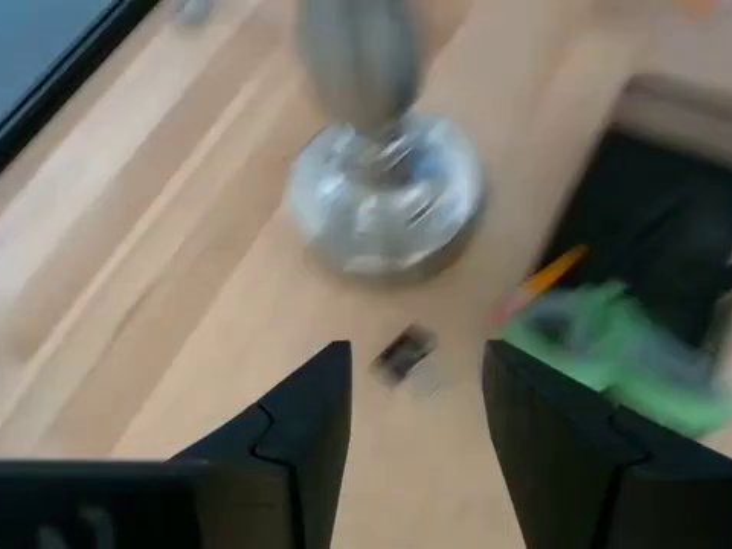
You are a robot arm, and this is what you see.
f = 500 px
[INFO] the spot at (x=202, y=334) depth (from camera) (mm): 325
[INFO] the spot at (x=645, y=231) distance from the spot at (x=339, y=446) (mm): 302
[INFO] the spot at (x=536, y=461) observed depth (mm): 74
